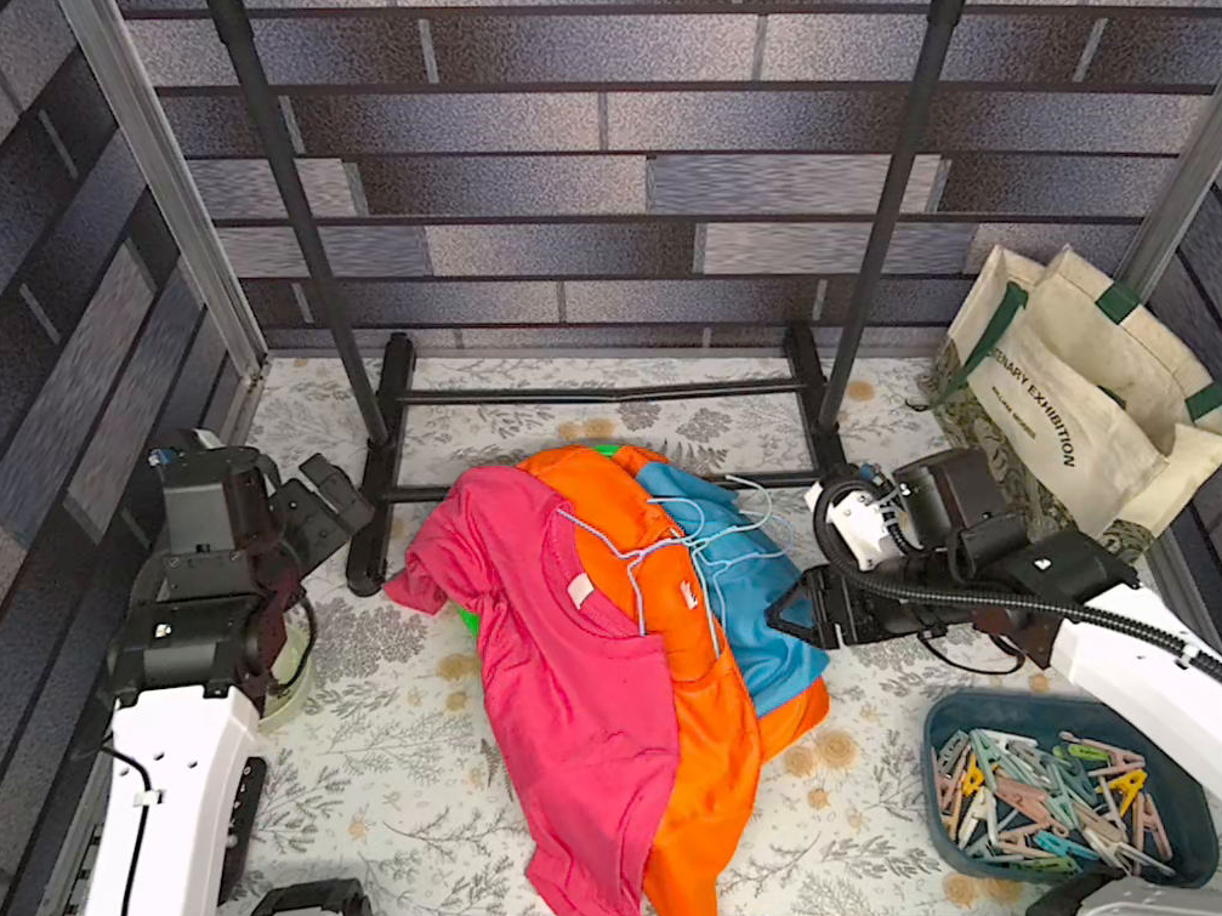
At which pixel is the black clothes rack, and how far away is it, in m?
(812, 394), 1.151 m
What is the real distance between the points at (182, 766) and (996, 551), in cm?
52.6
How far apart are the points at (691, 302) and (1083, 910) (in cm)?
81.8
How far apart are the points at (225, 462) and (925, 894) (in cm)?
70.5
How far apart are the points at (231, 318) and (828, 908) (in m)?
1.012
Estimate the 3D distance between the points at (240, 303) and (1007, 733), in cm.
106.8
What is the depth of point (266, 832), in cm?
83.8
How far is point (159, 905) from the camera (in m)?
0.417
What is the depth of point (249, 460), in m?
0.567
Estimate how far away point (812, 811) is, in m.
0.849
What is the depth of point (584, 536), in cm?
91.7
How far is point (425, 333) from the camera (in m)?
1.257
